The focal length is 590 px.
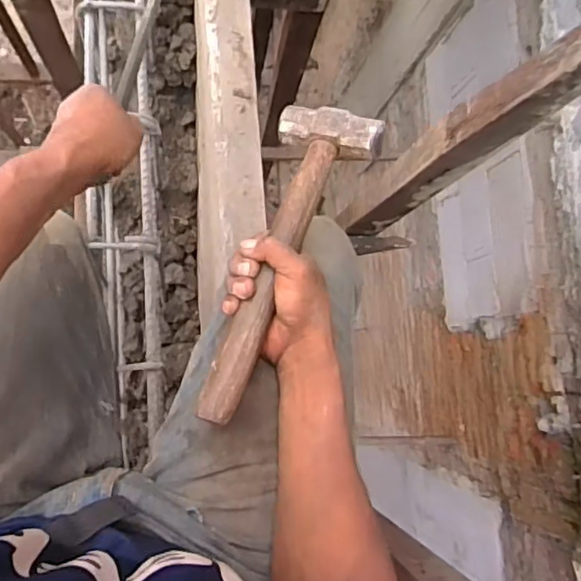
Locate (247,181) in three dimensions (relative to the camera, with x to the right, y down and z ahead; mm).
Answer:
(-48, -121, 657)

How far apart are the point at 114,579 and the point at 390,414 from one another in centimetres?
265.0

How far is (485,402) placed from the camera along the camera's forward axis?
6.371ft

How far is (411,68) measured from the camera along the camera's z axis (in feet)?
8.013

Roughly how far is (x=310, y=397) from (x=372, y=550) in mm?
124

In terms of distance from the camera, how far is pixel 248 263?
1.652 ft

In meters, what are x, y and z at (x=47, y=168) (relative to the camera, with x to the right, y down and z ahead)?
(-0.175, -0.088, 0.425)

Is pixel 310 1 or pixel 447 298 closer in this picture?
pixel 310 1

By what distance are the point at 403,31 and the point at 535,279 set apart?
1.424 meters

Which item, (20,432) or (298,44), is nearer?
(20,432)

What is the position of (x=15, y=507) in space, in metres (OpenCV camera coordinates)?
(-0.228, 0.180, 0.493)

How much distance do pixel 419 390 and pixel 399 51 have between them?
1467mm

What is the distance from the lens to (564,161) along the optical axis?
1.434m

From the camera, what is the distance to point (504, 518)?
1834mm

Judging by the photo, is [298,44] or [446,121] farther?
[298,44]

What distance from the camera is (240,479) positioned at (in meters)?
0.502

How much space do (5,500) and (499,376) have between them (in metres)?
1.626

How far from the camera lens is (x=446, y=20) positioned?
2.131 meters

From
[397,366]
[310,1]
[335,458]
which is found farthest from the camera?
[397,366]

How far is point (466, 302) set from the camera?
2.044 metres

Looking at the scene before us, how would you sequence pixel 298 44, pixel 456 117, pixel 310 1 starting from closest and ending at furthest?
pixel 456 117 < pixel 310 1 < pixel 298 44

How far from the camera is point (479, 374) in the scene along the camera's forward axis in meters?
1.987

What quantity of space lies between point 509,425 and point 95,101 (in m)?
1.638
